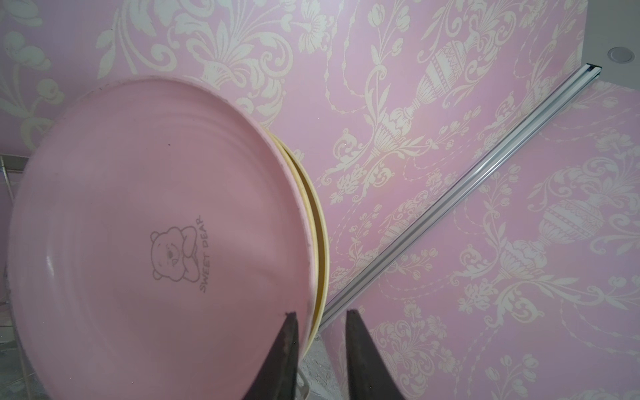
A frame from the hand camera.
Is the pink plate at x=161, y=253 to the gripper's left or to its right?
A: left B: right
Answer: A: left
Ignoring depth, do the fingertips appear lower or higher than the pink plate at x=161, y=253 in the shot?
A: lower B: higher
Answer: A: lower
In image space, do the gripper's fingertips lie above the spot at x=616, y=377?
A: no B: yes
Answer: B: yes
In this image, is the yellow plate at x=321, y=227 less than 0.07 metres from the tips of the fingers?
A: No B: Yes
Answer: B: Yes
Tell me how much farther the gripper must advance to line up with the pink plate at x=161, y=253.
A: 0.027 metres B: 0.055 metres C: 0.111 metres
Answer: B: 0.055 metres
